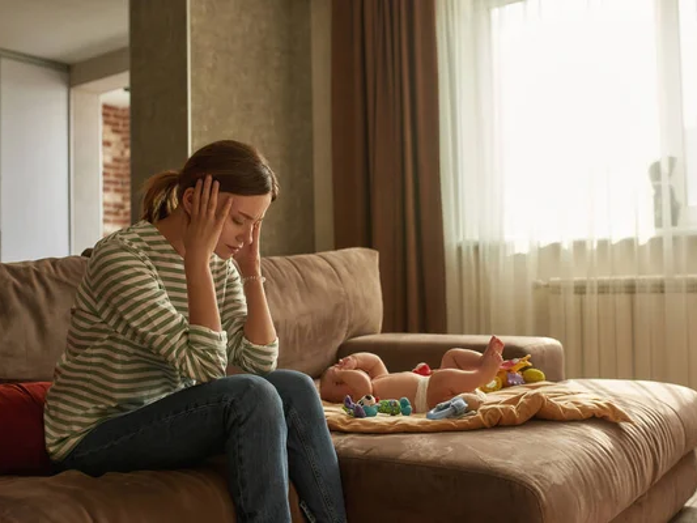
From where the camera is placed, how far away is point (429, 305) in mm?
3950

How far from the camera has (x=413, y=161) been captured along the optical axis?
406 cm

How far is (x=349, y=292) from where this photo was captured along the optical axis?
109 inches

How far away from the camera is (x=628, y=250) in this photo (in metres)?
3.43

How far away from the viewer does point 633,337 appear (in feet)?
11.2

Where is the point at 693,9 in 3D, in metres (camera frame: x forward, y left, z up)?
(3.25, -1.43, 1.04)

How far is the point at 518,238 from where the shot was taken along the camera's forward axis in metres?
3.72

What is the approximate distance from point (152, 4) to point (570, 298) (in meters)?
2.57

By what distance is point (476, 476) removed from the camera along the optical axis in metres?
1.50

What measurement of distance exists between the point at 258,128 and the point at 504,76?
1.35 metres

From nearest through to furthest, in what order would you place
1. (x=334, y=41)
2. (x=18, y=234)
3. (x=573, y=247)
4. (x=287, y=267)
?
1. (x=287, y=267)
2. (x=573, y=247)
3. (x=334, y=41)
4. (x=18, y=234)

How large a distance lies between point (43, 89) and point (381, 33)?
3.23m

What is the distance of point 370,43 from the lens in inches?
164

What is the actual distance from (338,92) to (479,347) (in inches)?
87.6

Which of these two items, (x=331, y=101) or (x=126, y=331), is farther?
(x=331, y=101)

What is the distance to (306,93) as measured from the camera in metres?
4.55

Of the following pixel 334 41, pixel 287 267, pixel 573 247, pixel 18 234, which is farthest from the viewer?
pixel 18 234

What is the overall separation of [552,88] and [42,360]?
104 inches

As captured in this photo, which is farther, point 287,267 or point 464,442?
point 287,267

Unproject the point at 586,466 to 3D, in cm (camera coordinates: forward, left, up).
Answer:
(162, -49, -42)

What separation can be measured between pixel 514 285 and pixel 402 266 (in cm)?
61

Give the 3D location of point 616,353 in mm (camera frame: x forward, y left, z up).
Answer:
(3441, -1173, -403)

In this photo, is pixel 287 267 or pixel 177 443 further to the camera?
pixel 287 267
